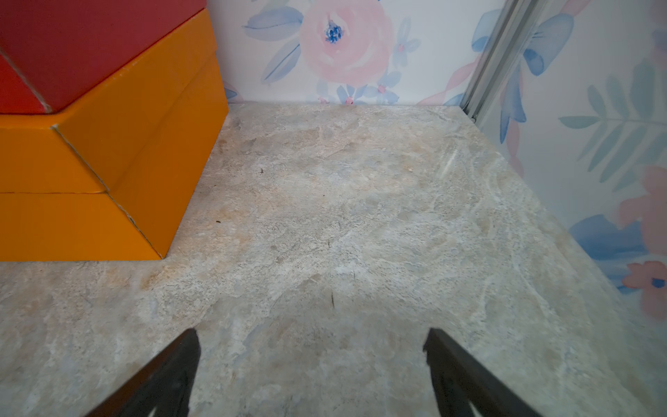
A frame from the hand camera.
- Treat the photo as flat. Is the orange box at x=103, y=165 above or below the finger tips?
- above
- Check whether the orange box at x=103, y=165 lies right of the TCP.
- no
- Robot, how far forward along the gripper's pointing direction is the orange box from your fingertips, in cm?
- ~6.9 cm
